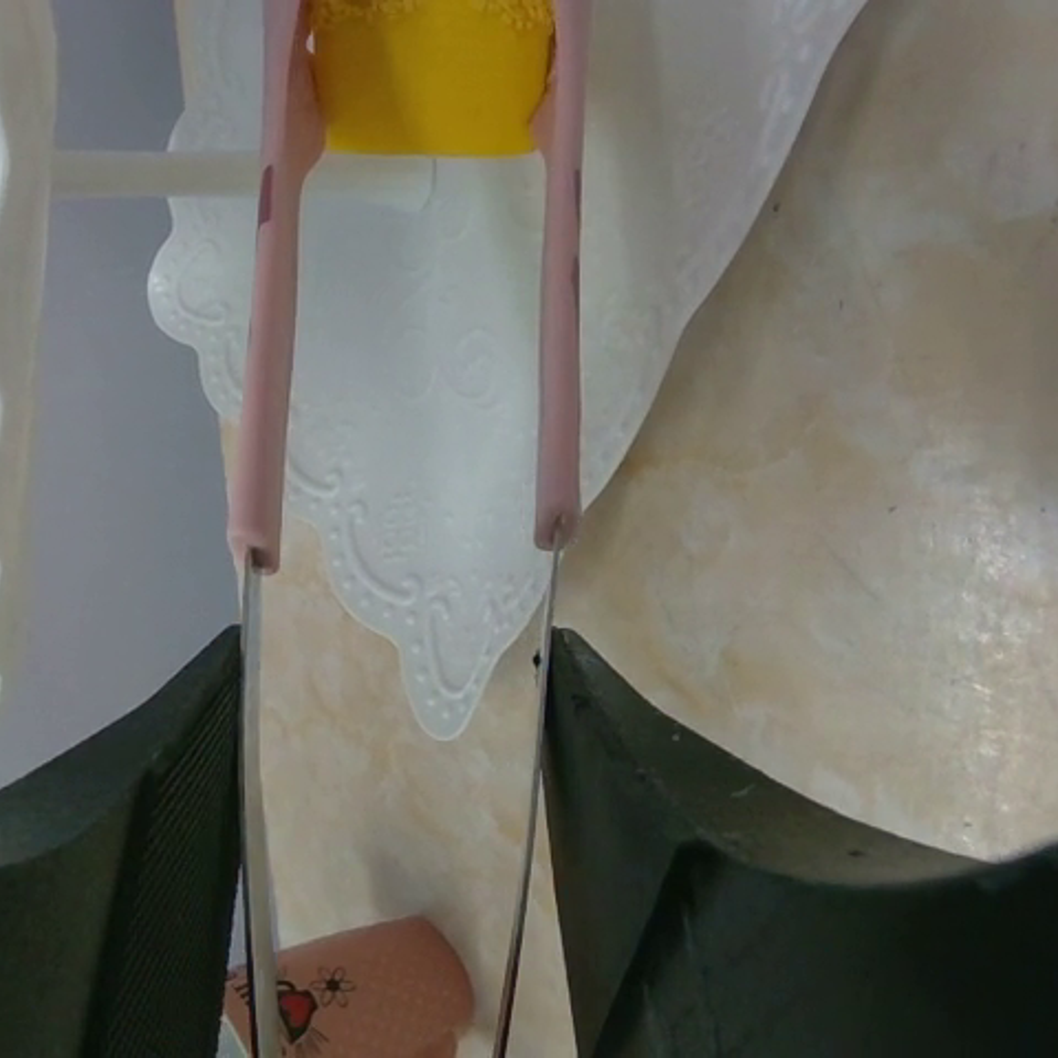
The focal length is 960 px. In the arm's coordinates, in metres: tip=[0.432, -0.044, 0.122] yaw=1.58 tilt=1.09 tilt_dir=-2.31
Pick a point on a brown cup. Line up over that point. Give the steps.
Brown cup: at (373, 981)
Spot straight below the gripper: (783, 559)
Offset right in the picture ≈ -0.122 m
Offset up in the picture ≈ -0.171 m
Picture right, in the arm's axes = (cos(yaw), sin(yaw)) = (cos(1.58), sin(1.58)) = (-0.009, 1.000)
Picture up, in the arm's axes = (-sin(yaw), cos(yaw)) = (-1.000, -0.009)
Move = offset right × picture right + offset up × picture up = -0.122 × (-0.009, 1.000) + (-0.171) × (-1.000, -0.009) = (0.172, -0.120) m
Target = tip + move = (0.432, -0.044) + (0.172, -0.120) = (0.604, -0.164) m
Distance to move = √(0.172² + (-0.120)²) = 0.210 m
Already lined up (within 0.02 m)? 0.210 ≥ 0.02, so no
